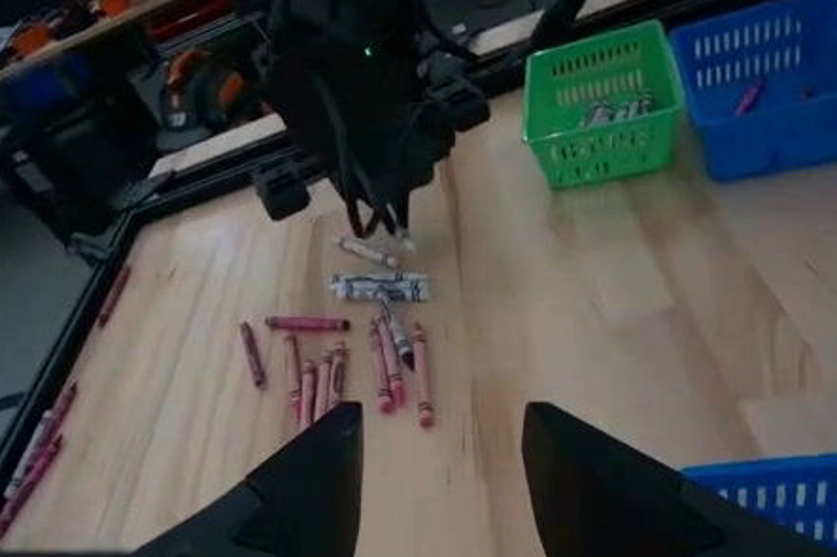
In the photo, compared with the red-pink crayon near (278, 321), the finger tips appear lower.
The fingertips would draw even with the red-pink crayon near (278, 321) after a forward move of 37.9 cm.
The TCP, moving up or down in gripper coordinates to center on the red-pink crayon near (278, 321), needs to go 11.3 cm down.
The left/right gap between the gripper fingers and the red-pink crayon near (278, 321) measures 11.0 cm left.
